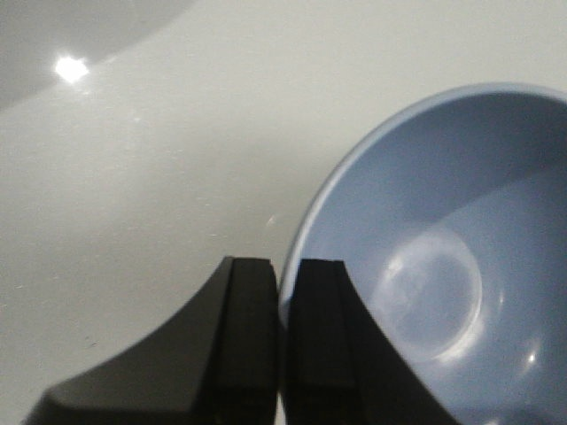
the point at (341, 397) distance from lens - 71 mm.
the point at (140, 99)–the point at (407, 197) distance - 182 mm.
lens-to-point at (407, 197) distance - 156 mm.
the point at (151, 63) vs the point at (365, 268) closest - The point at (365, 268).
